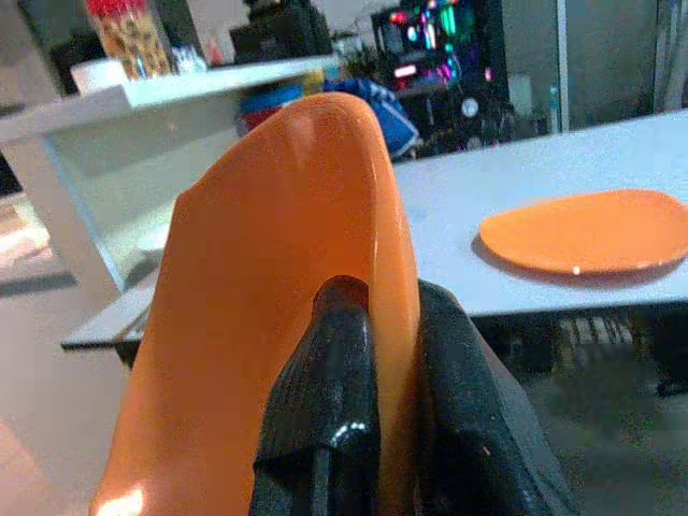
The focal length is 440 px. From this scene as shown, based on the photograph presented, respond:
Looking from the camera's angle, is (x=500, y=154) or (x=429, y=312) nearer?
(x=429, y=312)

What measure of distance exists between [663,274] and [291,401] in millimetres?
447

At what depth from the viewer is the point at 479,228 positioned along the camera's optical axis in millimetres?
599

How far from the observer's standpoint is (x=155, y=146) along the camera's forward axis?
0.880 meters

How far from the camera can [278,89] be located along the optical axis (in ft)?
3.956

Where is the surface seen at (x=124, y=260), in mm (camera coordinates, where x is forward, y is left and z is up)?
(776, 398, -5)

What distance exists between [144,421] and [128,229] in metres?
0.672

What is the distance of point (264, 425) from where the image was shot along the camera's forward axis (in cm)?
6.2

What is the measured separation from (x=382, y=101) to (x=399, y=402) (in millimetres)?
1181

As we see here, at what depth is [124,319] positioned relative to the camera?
63.6 cm

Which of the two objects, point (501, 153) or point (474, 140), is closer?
point (501, 153)

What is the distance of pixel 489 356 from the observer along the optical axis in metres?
0.064

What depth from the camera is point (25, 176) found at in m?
0.714

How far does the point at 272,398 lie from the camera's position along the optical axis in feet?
0.210

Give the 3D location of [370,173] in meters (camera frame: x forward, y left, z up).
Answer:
(0.089, -0.005, 0.017)

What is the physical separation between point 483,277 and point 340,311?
0.440 m

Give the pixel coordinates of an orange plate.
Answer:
(280, 313)

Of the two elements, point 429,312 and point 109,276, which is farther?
point 109,276
